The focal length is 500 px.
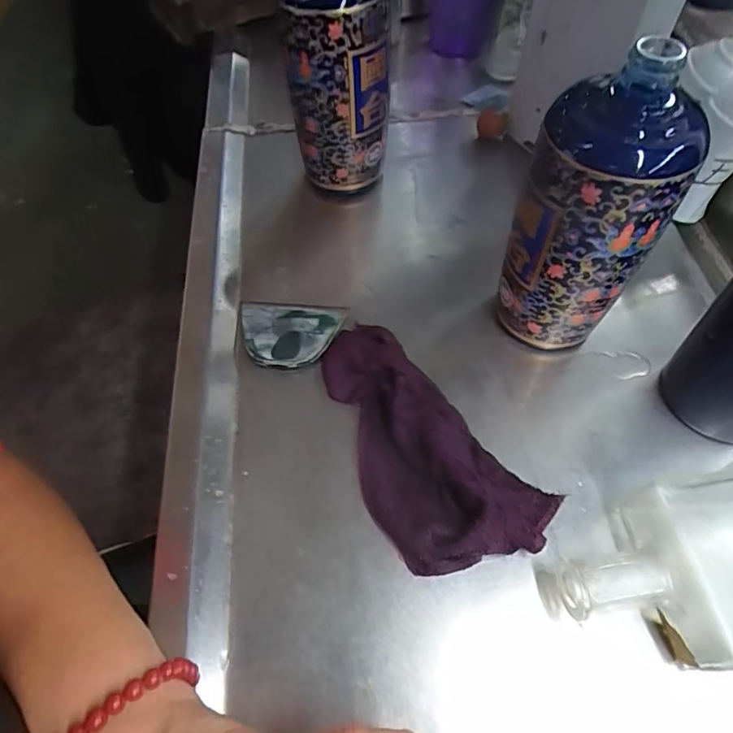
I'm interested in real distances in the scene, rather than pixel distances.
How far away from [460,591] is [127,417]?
3.013 ft

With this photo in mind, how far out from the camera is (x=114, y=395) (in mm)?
1056

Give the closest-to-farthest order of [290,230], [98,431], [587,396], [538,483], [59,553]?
[59,553], [538,483], [587,396], [290,230], [98,431]

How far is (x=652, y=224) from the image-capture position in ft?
0.884

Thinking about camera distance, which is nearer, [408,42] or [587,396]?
[587,396]

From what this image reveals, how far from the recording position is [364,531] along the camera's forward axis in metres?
0.305

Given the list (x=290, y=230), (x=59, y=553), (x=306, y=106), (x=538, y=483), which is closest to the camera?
(x=59, y=553)

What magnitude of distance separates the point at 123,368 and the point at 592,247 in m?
1.086

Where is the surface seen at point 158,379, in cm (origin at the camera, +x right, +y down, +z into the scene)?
(-46.5, 2.8, 112.5)

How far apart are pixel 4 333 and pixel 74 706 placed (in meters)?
1.293

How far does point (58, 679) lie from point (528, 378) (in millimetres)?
316

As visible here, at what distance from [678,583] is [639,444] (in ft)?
0.356

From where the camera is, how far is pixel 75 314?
1186 millimetres

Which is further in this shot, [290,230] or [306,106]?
[290,230]

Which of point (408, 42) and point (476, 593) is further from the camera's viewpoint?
point (408, 42)

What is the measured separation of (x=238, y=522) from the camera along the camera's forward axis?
0.311 meters

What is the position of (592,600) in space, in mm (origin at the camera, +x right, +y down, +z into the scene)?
(114, 118, 254)

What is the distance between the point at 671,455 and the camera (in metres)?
0.338

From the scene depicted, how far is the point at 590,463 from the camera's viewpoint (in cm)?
33.3

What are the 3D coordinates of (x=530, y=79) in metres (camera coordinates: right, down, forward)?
(0.154, -0.271, 0.473)

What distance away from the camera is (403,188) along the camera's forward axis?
0.487 meters

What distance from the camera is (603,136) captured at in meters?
0.263

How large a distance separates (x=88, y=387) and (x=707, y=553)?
3.773ft
